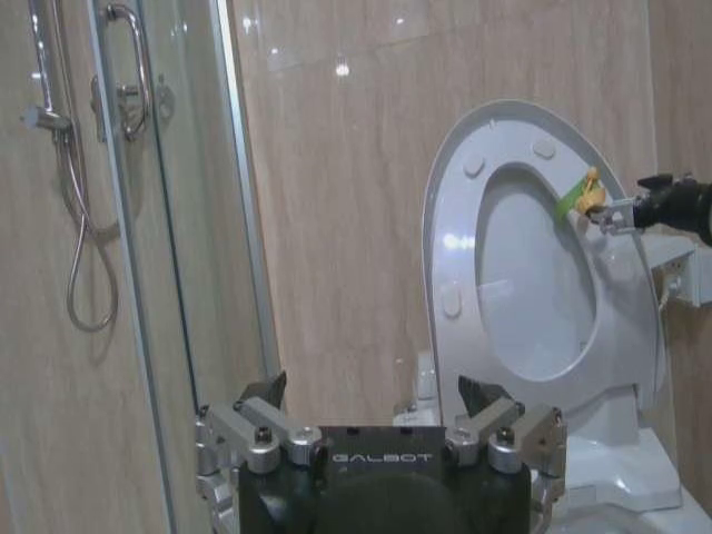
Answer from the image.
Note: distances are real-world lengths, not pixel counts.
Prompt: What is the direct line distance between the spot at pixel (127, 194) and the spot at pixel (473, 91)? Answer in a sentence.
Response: The real-world distance between the spot at pixel (127, 194) and the spot at pixel (473, 91) is approximately 83.1 centimetres.

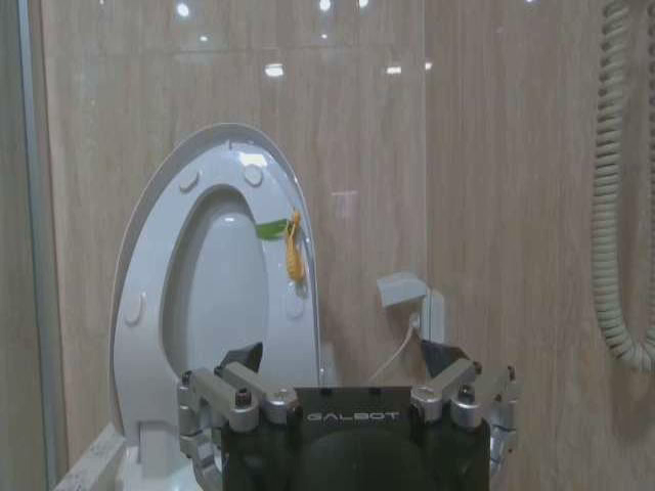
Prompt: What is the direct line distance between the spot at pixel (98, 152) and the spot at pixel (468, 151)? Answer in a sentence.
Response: The real-world distance between the spot at pixel (98, 152) and the spot at pixel (468, 151) is approximately 99.0 centimetres.

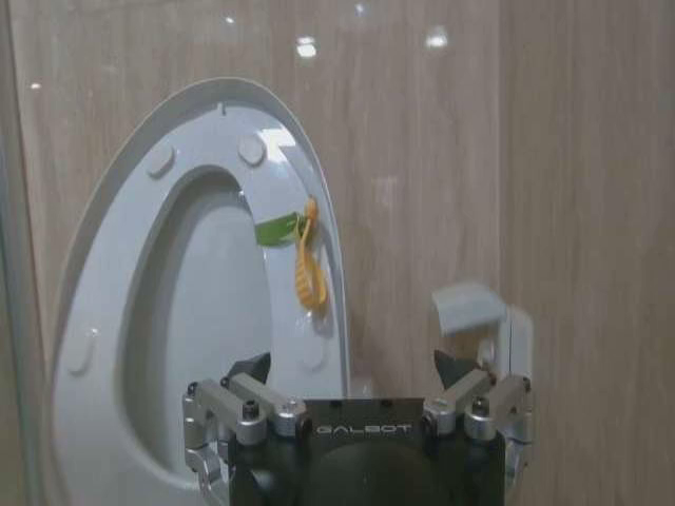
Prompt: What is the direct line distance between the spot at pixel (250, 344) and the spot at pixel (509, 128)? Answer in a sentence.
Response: The real-world distance between the spot at pixel (250, 344) and the spot at pixel (509, 128) is approximately 55.8 centimetres.

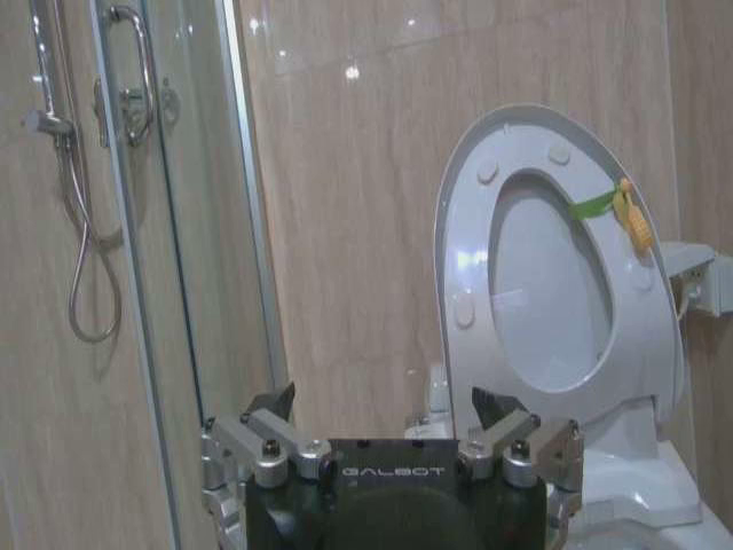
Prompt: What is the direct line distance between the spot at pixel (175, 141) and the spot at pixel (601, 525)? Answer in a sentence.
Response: The real-world distance between the spot at pixel (175, 141) and the spot at pixel (601, 525) is approximately 96.8 centimetres.

